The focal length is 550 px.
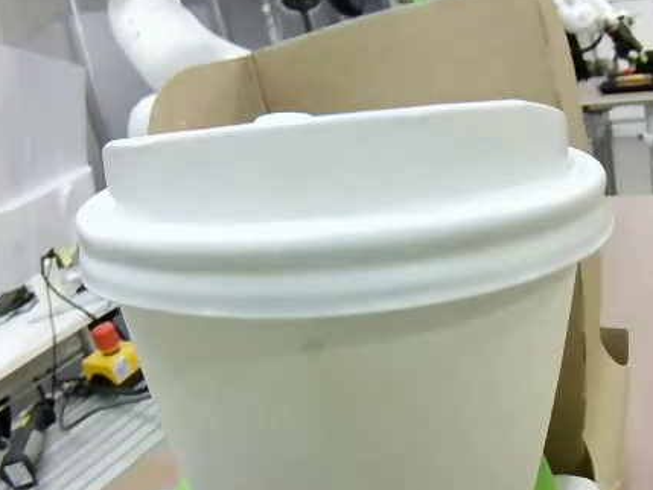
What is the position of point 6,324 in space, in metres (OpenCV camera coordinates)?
(-0.627, 0.144, 0.953)

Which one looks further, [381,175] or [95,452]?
[95,452]

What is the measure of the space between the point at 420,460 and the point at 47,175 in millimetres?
1032

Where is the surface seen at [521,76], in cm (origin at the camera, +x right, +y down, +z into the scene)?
(4.4, -3.9, 11.8)

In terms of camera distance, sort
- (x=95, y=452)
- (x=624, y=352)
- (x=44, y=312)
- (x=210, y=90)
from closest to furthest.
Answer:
(x=210, y=90)
(x=624, y=352)
(x=95, y=452)
(x=44, y=312)

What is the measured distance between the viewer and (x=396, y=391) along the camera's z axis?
62 millimetres

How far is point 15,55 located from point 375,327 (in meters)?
0.909

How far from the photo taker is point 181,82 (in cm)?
13.5

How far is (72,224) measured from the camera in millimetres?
967

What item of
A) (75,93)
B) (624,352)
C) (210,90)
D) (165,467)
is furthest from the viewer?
(75,93)

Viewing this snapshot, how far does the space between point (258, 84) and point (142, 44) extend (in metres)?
0.658

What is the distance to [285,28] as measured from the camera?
423.2 cm

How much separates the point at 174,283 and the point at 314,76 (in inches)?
3.82

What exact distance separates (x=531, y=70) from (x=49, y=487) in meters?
0.704

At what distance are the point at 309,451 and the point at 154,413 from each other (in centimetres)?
71.7

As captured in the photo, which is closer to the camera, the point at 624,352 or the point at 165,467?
the point at 624,352

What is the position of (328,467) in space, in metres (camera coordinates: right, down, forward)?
(0.000, 0.028, 0.066)

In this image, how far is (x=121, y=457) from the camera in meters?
0.624

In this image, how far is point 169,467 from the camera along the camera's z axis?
13.75 inches

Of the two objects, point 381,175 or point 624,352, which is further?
point 624,352

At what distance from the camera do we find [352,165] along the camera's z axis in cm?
5.7

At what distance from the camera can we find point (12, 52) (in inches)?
28.83

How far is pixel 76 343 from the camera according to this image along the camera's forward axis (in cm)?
88.5
